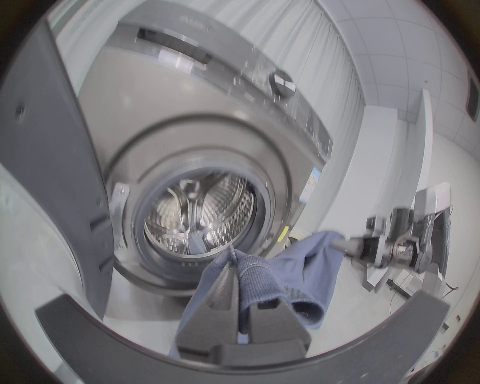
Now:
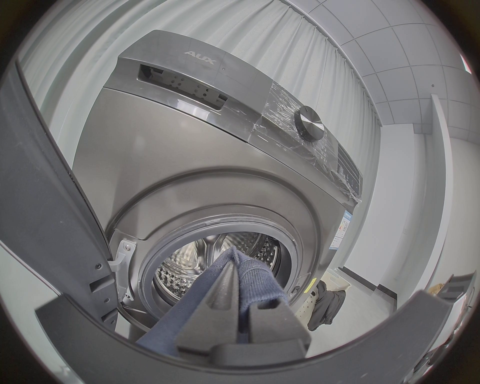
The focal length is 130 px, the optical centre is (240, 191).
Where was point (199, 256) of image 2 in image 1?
[182, 214]
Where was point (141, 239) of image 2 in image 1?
[134, 180]
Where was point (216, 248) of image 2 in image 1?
[198, 206]
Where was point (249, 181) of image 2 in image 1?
[228, 128]
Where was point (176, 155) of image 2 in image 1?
[167, 102]
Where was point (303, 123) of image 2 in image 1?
[277, 84]
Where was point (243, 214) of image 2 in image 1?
[223, 157]
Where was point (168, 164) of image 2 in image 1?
[160, 109]
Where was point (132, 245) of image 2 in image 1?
[126, 188]
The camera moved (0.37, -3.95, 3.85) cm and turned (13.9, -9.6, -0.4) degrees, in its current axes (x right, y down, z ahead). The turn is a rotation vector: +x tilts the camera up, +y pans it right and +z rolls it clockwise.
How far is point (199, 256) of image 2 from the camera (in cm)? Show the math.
In image 1: (182, 214)
Lens distortion: too large to triangulate
Estimated depth: about 49.0 cm
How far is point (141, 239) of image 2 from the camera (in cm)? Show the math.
In image 1: (134, 180)
Lens distortion: too large to triangulate
Estimated depth: about 14.9 cm
